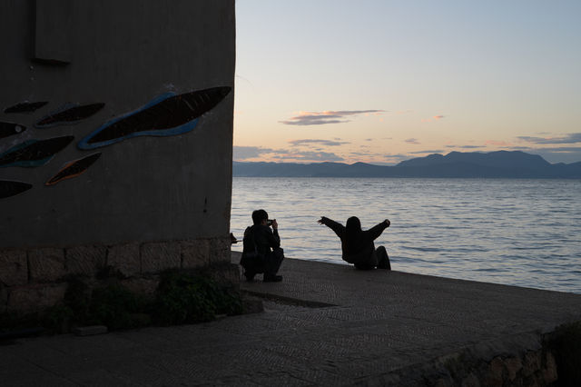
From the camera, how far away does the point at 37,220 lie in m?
6.34

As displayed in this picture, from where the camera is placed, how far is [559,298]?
932 centimetres

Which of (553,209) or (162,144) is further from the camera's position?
(553,209)

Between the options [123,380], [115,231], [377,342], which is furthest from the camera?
[115,231]

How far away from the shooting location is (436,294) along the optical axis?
9266 mm

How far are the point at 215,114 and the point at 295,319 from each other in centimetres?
274

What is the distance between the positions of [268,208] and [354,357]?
46.8m

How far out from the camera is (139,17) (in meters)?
7.09

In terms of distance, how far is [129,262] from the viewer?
711 cm

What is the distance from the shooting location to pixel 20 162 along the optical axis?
20.3 ft

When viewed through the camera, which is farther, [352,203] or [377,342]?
[352,203]

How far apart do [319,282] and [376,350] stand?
16.0ft

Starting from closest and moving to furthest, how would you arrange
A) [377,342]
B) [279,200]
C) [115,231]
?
[377,342], [115,231], [279,200]

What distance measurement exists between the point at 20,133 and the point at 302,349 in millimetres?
3542

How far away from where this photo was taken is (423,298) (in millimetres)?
8844

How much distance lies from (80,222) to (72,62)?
1712 mm

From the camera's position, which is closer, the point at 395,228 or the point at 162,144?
the point at 162,144

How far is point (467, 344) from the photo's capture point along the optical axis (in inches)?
233

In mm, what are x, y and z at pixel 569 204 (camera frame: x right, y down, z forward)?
(30285, 1231, 66438)

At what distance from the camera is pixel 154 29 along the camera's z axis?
7250mm

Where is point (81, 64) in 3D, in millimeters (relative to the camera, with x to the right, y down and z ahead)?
(-2250, -1381, 6586)

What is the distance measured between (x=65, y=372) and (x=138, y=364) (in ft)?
1.85

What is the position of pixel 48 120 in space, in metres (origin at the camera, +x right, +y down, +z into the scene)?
(-2.51, -0.76, 6.36)
